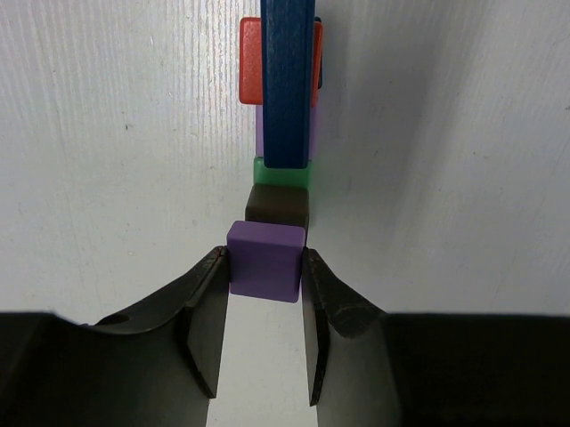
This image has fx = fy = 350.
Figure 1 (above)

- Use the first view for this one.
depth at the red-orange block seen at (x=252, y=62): 126 millimetres
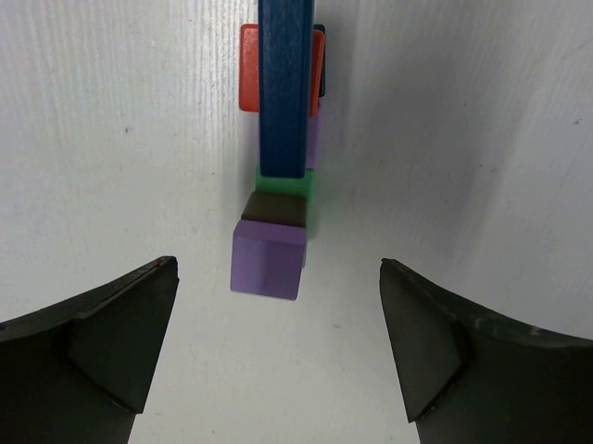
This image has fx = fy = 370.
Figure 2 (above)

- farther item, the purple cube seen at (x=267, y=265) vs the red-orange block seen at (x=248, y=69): The purple cube
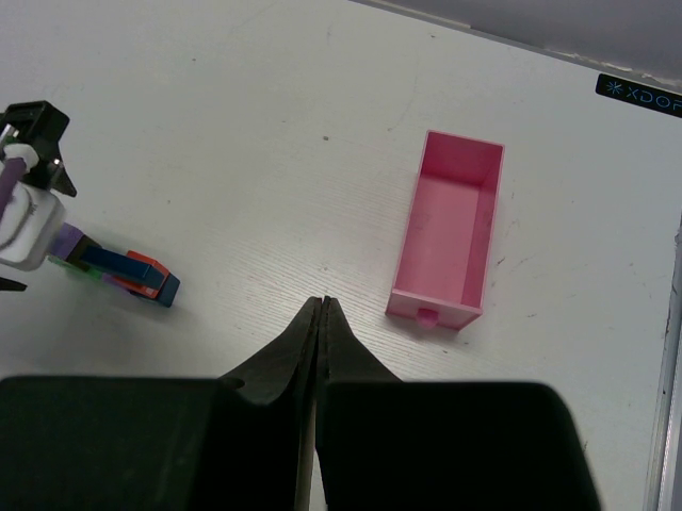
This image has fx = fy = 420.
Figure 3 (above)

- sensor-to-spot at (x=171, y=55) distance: 527 millimetres
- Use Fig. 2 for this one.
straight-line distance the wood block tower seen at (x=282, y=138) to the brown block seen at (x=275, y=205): 61 millimetres
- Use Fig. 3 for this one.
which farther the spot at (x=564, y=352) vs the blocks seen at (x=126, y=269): The spot at (x=564, y=352)
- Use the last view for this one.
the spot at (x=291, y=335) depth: 106 millimetres
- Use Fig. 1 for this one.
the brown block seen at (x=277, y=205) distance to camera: 160 millimetres
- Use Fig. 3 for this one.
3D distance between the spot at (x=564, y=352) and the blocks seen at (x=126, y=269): 394 millimetres
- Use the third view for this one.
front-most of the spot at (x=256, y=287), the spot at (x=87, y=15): The spot at (x=256, y=287)
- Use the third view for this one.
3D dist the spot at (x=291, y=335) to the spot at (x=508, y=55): 540 millimetres
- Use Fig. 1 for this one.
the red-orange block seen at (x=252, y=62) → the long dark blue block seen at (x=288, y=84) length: 31 millimetres
